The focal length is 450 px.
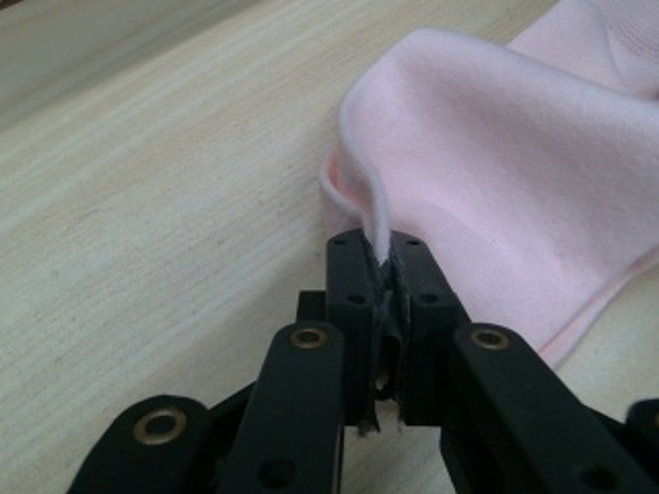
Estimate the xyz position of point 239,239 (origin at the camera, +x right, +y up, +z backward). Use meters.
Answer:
(-0.024, 0.002, -0.119)

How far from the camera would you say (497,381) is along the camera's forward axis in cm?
6.0

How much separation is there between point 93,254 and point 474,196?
0.102 metres

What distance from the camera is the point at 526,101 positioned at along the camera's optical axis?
11.8 centimetres

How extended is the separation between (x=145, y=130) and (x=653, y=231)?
137 mm

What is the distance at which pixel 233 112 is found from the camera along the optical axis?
5.25 inches

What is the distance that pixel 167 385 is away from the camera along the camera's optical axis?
10.5 centimetres

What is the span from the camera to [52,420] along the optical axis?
101mm

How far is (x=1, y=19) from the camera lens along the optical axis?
0.140m

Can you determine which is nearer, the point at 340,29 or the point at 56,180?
the point at 56,180

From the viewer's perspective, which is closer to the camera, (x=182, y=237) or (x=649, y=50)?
(x=182, y=237)

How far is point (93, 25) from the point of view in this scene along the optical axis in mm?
141

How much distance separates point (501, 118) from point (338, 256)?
0.229ft

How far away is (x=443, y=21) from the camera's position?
0.498ft

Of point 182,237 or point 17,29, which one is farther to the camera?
point 17,29

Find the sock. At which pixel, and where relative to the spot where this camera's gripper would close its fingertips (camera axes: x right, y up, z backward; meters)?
[536, 175], offset (0.044, 0.026, -0.003)

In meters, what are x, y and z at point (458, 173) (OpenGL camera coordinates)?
(0.035, 0.020, -0.123)

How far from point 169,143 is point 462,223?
0.278ft
